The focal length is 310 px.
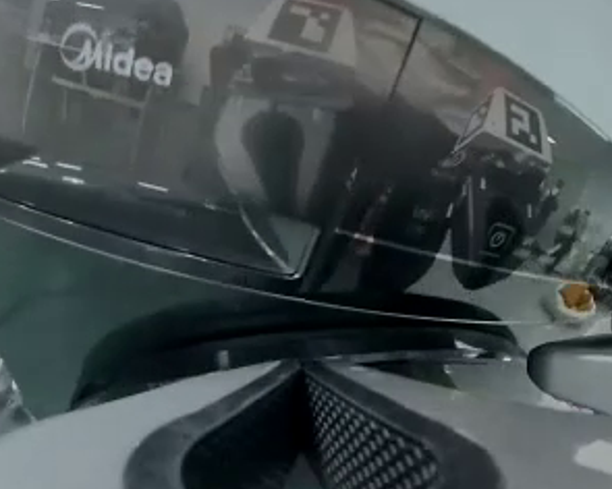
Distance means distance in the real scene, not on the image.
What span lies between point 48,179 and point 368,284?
6.15 inches

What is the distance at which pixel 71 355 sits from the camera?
18.0cm

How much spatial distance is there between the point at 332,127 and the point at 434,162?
0.152 ft

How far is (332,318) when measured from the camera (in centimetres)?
16.6

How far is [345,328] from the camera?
172 mm

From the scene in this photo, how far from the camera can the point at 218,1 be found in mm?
81

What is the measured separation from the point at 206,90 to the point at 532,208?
16.4cm

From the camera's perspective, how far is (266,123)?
10.7 centimetres

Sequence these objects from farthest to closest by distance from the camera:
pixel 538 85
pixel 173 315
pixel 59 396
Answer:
pixel 59 396, pixel 173 315, pixel 538 85

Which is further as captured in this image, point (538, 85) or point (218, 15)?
point (538, 85)

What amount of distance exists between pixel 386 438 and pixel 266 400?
0.035 meters

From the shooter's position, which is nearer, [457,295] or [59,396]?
[457,295]

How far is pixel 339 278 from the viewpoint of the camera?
0.153 metres

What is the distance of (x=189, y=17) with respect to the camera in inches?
3.26

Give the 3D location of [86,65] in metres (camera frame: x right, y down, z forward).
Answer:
(-0.078, -0.063, 0.086)

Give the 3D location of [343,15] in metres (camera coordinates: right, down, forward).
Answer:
(0.013, -0.076, 0.088)

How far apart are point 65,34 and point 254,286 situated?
13.3 cm

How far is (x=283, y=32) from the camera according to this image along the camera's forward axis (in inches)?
3.52

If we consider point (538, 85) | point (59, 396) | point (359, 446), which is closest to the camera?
point (359, 446)

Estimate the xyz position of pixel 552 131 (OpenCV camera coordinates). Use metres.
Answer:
(0.118, -0.051, 0.122)

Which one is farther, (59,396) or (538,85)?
(59,396)

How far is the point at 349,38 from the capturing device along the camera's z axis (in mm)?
93

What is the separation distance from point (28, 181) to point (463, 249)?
0.687 ft
